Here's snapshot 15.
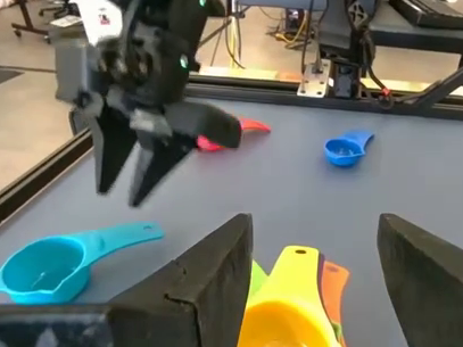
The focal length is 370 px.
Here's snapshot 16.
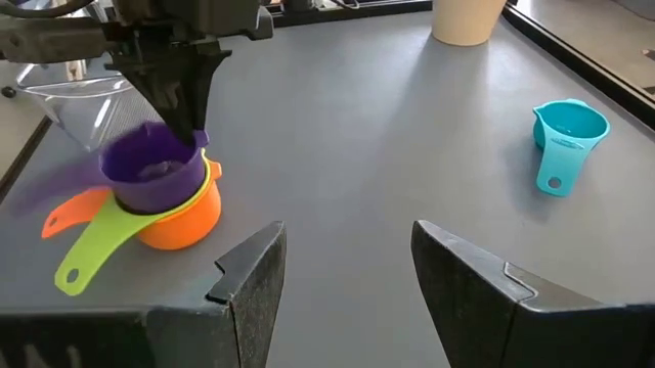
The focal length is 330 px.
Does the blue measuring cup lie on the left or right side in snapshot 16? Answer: right
